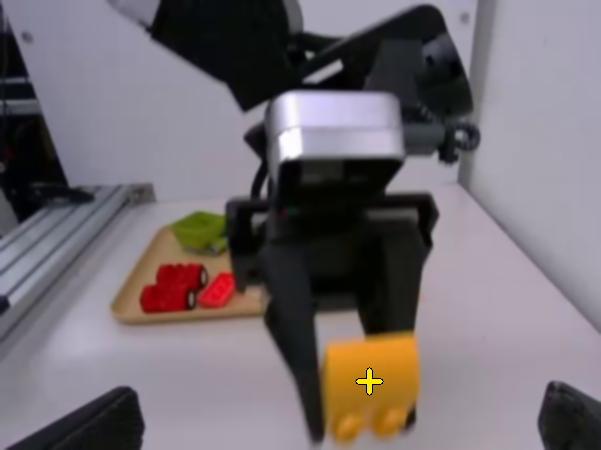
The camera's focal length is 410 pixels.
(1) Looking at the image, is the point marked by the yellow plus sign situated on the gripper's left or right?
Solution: Right
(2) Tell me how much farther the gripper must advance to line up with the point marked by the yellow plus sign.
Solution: 1.5 inches
